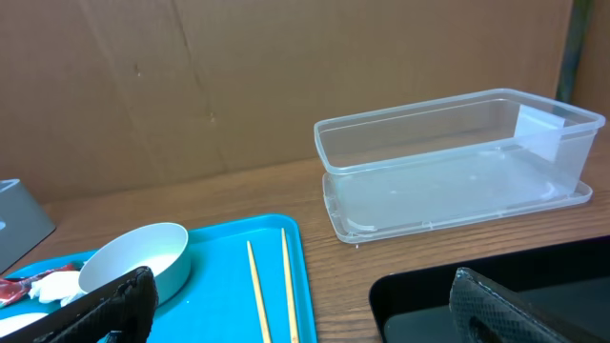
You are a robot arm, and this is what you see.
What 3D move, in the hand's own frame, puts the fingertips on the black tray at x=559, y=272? Right by 23.0 centimeters, down by 12.7 centimeters, forward by 14.2 centimeters.
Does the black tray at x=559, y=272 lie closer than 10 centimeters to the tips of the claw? No.
